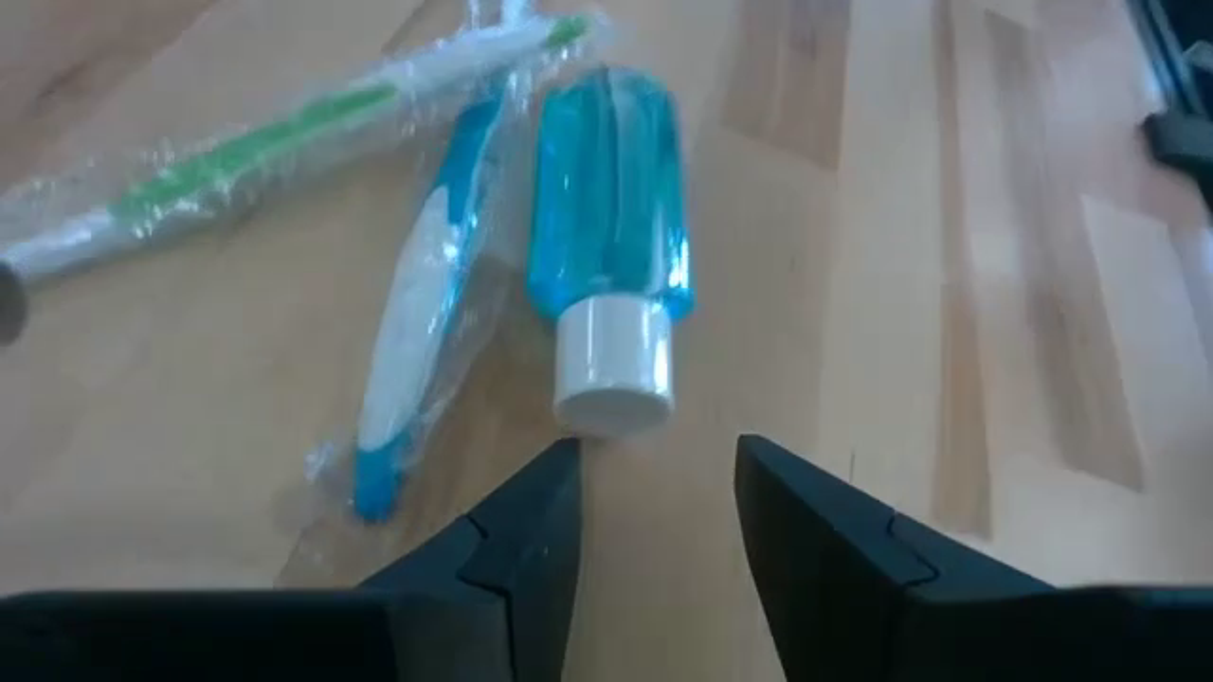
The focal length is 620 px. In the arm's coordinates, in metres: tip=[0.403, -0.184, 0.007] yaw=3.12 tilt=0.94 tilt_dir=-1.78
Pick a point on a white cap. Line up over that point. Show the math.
White cap: pixel (615, 360)
Where the gripper would land: (644, 482)
Error right in the picture ~ -0.011 m
Error up in the picture ~ 0.014 m
Picture right, in the arm's axes = (cos(yaw), sin(yaw)) = (cos(3.12), sin(3.12)) = (-1.000, 0.022)
Picture up, in the arm's axes = (-sin(yaw), cos(yaw)) = (-0.022, -1.000)
Move = error right * picture right + error up * picture up = -0.011 * (-1.000, 0.022) + 0.014 * (-0.022, -1.000) = (0.011, -0.014) m
Target = tip + move = (0.403, -0.184) + (0.011, -0.014) = (0.414, -0.198) m
Distance to move = sqrt(0.011**2 + (-0.014)**2) = 0.018 m
Lined up to begin with (within 0.02 m)? 0.018 < 0.02, so yes
